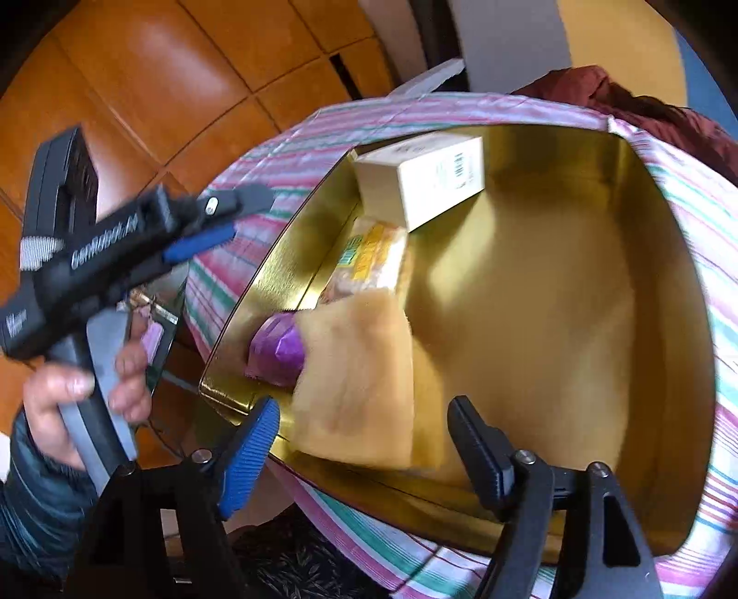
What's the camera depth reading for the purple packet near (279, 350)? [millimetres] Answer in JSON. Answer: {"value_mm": 172}
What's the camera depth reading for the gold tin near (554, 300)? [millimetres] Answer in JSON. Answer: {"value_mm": 147}
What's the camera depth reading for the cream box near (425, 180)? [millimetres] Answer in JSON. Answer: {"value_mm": 179}
